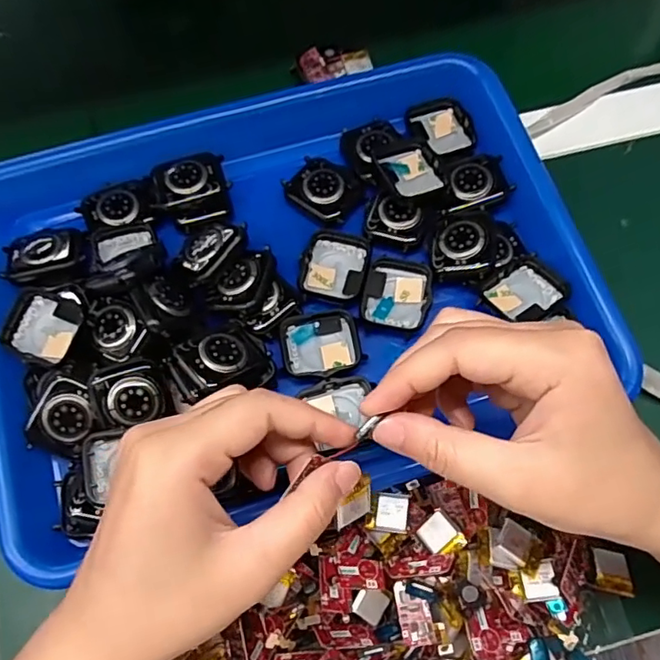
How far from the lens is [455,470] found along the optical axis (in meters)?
0.198

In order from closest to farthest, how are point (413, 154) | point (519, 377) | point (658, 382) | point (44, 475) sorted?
point (519, 377) → point (44, 475) → point (658, 382) → point (413, 154)

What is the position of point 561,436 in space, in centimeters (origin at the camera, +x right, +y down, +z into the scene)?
(8.1, 3.8, 18.9)

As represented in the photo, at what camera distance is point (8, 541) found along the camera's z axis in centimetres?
24.5

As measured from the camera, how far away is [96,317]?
0.291 m

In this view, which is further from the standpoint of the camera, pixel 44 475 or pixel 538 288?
pixel 538 288

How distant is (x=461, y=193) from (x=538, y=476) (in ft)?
0.665

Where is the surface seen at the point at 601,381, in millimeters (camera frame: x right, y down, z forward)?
(93, 19, 188)

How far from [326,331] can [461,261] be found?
8.5 centimetres

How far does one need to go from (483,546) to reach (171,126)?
0.332 meters

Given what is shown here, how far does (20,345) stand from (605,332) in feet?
1.015

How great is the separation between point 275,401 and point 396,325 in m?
0.132

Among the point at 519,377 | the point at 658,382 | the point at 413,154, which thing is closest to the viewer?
the point at 519,377

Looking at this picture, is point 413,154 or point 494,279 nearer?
point 494,279

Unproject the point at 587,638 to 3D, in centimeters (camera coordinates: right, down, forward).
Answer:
(13.2, 15.8, 25.8)

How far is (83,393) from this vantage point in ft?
0.898

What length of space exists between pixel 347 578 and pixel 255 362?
0.384 ft

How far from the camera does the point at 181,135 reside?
15.89 inches

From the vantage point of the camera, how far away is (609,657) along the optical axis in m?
0.251

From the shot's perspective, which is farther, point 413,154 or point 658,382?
point 413,154

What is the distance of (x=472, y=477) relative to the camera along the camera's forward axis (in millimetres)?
195

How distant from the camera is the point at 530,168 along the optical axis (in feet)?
1.121

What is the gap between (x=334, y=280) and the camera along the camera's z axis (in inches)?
12.99
